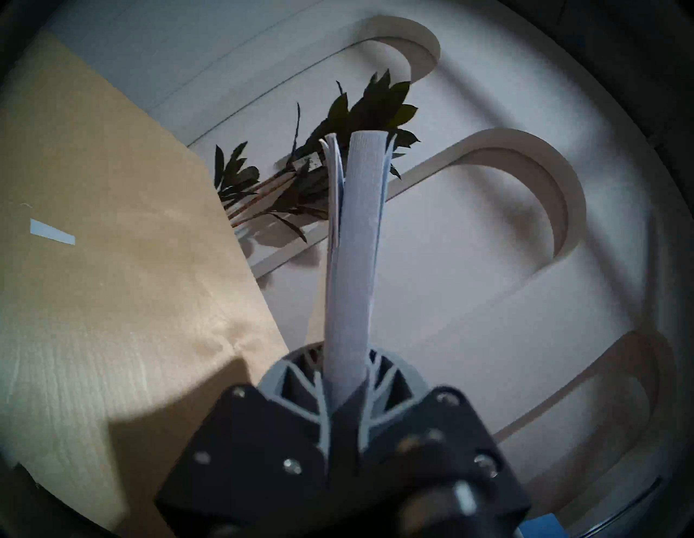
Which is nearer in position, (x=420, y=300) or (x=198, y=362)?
(x=198, y=362)

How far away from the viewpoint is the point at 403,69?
5.534 feet

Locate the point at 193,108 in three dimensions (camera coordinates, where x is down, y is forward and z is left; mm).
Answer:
(-1200, 1782, 1125)

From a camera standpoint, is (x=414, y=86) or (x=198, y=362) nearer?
(x=198, y=362)

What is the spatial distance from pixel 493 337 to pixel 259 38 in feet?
8.515

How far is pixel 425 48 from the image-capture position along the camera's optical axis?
1.689 meters

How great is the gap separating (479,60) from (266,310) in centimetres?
192.9

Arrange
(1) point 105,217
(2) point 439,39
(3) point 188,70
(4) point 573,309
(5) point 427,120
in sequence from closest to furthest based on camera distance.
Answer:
(1) point 105,217
(4) point 573,309
(5) point 427,120
(2) point 439,39
(3) point 188,70

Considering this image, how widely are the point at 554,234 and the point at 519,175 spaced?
40.0cm

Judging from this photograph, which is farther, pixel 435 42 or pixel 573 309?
pixel 435 42

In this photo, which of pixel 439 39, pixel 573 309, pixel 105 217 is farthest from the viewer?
pixel 439 39

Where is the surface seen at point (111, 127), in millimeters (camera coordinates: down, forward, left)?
(-201, 304, 330)

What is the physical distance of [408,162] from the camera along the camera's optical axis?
1.357m

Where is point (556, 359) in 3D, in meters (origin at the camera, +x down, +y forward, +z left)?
(0.415, 1.056, -0.967)

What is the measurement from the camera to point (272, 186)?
4.425ft

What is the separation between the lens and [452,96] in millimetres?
1389

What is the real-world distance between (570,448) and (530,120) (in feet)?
5.941

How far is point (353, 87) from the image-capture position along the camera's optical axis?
1.724 meters

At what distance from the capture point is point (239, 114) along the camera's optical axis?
6.166 ft

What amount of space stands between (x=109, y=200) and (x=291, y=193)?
3.257 feet

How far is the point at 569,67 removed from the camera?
1301 millimetres

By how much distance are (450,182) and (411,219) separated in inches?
12.82

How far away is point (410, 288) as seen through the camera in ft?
4.655
